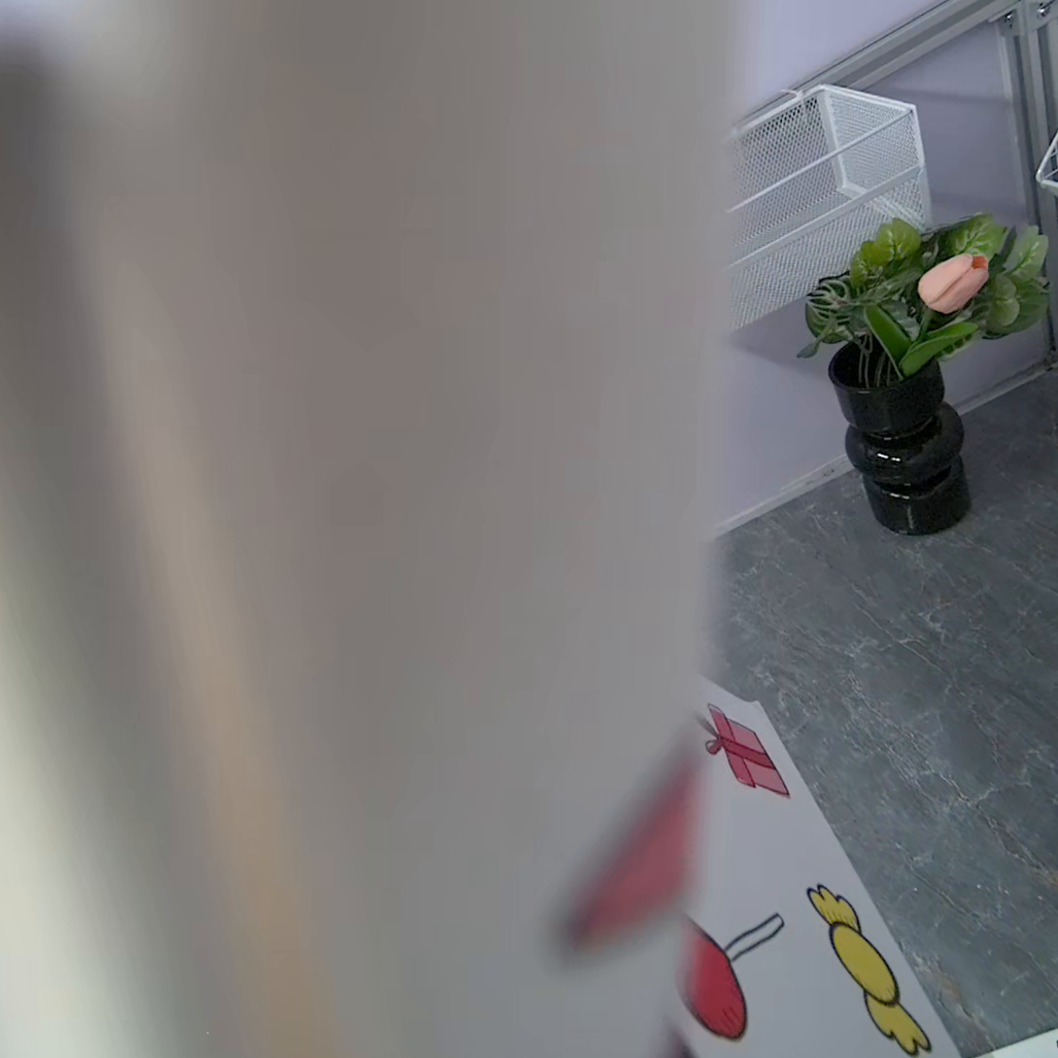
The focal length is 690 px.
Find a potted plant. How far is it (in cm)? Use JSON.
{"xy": [935, 289], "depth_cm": 51.5}
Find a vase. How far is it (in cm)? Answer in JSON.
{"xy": [908, 436], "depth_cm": 64.5}
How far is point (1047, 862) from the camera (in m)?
0.469
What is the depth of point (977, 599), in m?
0.621
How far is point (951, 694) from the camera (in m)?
0.574
